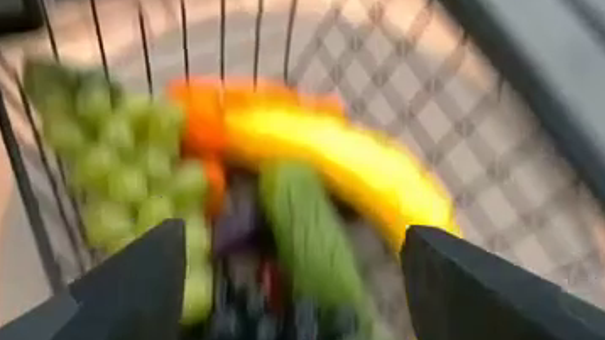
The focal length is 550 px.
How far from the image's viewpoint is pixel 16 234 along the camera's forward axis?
316 millimetres

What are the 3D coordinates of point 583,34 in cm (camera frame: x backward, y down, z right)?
(-178.5, -42.1, 86.5)

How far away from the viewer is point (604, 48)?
5.800 feet

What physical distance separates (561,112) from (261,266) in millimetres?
263

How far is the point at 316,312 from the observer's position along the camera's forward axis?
254 mm

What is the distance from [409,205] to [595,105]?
5.110 feet

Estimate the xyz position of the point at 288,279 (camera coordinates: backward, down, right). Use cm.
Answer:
(-27.2, 5.3, -0.8)

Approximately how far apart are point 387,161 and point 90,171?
0.517ft

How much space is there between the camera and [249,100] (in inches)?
12.93

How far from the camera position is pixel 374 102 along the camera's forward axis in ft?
1.365

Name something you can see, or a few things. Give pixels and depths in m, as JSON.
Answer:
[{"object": "yellow banana", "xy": [345, 159], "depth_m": 0.303}, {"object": "cucumber", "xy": [305, 227], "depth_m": 0.275}]

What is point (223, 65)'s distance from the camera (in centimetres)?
40.6

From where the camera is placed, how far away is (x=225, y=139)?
307 mm

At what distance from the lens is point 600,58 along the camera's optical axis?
1.740 meters

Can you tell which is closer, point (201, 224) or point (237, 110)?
point (201, 224)

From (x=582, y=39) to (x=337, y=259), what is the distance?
5.830ft

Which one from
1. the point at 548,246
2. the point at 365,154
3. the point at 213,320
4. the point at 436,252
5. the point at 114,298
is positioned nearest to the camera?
the point at 114,298

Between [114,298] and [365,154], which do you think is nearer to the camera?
[114,298]
